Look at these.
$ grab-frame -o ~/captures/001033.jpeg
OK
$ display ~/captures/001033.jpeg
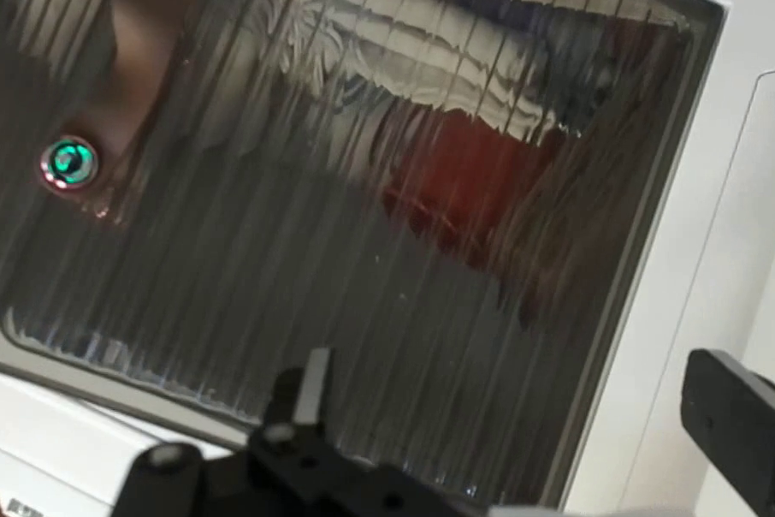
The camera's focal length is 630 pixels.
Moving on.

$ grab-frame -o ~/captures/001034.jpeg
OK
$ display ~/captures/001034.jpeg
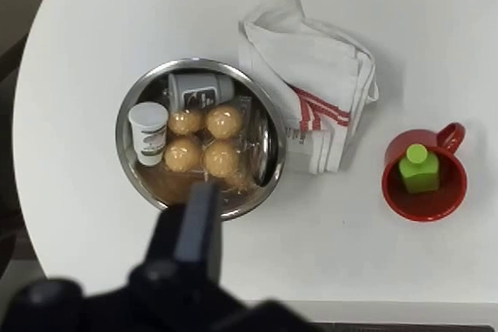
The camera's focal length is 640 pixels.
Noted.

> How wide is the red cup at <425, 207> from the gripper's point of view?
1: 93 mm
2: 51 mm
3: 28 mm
1
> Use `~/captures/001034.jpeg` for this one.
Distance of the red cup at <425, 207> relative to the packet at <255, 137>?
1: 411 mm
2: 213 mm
2
